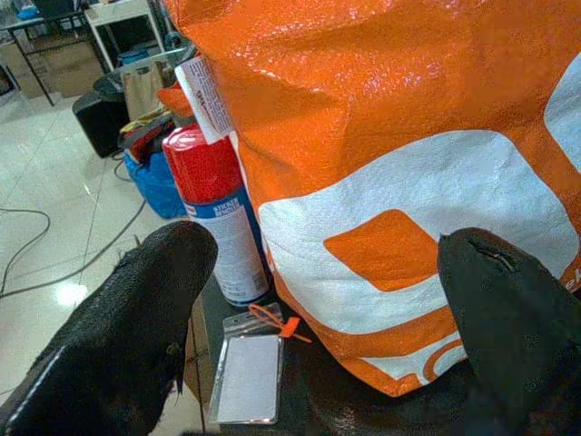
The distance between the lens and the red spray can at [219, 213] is 33.1cm.
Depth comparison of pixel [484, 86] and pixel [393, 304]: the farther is pixel [393, 304].
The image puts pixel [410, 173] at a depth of 19.3cm.
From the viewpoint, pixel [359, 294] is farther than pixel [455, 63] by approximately 8.7cm.
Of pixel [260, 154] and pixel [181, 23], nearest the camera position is pixel [181, 23].
